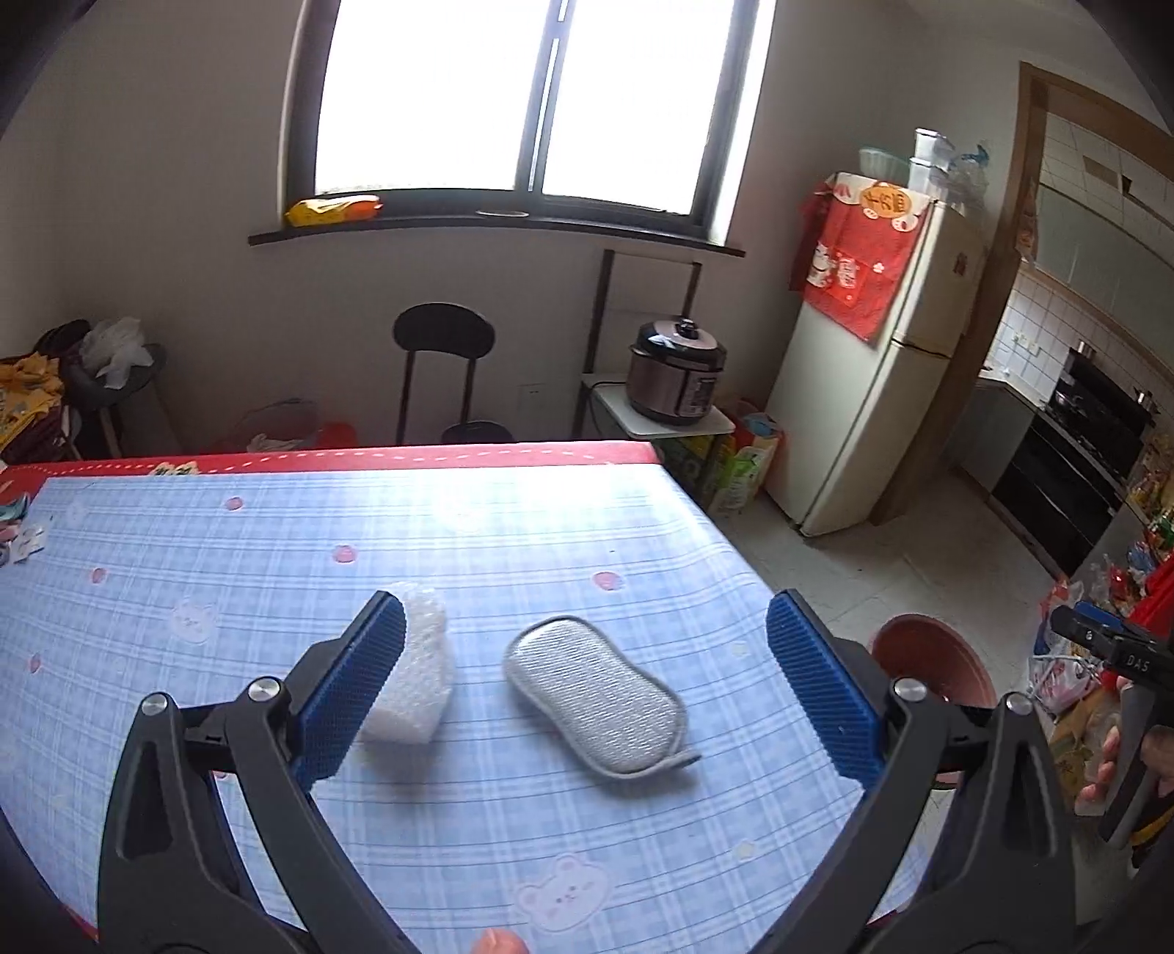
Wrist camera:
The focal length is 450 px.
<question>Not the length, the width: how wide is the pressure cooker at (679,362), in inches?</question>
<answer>9.9</answer>
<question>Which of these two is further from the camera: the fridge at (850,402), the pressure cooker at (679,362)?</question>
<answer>fridge</answer>
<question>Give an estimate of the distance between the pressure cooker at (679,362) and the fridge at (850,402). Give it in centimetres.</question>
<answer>69.1</answer>
